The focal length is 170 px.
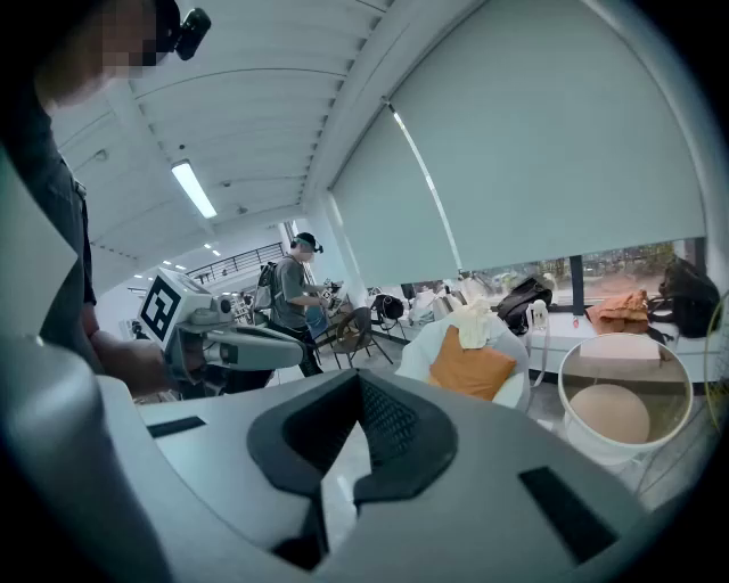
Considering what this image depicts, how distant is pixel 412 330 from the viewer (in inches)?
73.32

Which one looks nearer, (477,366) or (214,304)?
(214,304)

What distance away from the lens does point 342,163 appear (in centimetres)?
214.2

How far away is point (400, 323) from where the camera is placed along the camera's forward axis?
79.25 inches

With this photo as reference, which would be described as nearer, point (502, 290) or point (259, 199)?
point (502, 290)

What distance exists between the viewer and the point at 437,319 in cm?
143.9

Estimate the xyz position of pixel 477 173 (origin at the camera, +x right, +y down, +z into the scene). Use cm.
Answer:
(80.9, -78.5, 93.0)

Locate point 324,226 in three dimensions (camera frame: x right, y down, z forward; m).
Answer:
(-0.664, -1.110, 2.997)

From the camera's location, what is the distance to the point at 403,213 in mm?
1655

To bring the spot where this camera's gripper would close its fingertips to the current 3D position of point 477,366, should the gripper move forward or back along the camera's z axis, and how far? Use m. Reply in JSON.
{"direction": "forward", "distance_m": 0.715}

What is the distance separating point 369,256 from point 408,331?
1.183 meters

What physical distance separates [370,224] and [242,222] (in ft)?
8.772

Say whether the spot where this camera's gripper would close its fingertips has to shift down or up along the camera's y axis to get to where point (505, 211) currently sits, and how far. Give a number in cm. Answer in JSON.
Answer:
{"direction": "up", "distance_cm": 55.1}

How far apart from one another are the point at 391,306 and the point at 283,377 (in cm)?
186.5

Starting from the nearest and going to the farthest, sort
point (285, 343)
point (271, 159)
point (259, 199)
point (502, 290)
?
point (285, 343)
point (502, 290)
point (271, 159)
point (259, 199)

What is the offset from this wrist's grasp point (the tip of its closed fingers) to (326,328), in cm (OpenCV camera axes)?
(-51.9, 58.2, 247.0)

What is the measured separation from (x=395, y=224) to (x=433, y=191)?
1.931 feet

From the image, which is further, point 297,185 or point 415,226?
point 297,185

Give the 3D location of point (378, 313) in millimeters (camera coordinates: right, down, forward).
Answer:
(225, 333, 2131)

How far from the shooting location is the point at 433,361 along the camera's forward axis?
47.79 inches

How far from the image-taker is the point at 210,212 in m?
1.829

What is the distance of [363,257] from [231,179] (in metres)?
2.274

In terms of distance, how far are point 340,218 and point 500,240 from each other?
2410 millimetres

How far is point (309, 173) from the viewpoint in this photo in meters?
2.526

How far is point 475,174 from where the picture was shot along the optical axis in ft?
3.108

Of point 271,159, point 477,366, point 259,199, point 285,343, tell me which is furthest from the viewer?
point 259,199

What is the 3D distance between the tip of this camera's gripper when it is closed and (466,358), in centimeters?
111.0
